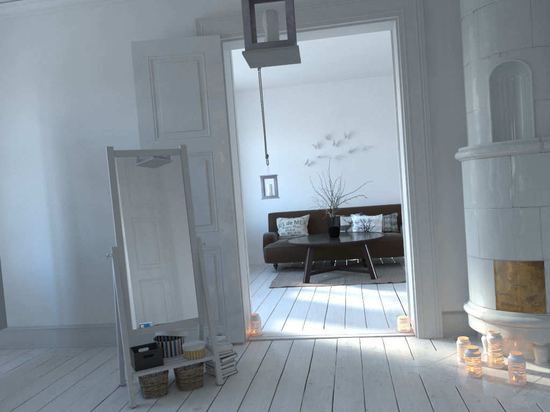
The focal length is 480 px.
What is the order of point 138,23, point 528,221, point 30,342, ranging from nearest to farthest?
point 528,221
point 138,23
point 30,342

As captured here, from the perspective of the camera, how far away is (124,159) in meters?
2.88

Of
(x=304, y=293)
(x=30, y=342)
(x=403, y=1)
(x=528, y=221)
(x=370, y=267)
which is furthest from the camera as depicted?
(x=370, y=267)

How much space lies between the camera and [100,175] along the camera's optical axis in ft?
12.6

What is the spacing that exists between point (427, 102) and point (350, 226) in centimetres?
375

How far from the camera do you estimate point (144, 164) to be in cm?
293

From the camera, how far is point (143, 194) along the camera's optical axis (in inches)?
115

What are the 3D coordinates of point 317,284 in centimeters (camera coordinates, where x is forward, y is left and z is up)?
(576, -52, -84)

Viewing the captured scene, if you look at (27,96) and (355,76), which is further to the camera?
(355,76)

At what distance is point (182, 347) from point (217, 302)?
76 centimetres

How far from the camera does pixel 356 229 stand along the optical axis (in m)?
6.92

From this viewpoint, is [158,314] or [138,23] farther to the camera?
[138,23]

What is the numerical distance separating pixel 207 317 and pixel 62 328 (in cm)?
169

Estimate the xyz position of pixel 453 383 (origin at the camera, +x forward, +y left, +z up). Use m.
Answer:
(2.67, -1.00, -0.95)

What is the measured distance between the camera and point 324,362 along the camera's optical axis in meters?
3.15

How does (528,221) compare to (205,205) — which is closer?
(528,221)

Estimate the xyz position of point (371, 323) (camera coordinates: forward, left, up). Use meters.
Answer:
(3.95, -0.80, -0.90)

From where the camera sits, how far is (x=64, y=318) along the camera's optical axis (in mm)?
3968

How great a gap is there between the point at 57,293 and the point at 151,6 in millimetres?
2445

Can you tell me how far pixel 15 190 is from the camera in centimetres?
397

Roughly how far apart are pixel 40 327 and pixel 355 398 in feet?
9.16

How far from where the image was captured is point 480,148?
2.91 metres

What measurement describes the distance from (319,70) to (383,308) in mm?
3699
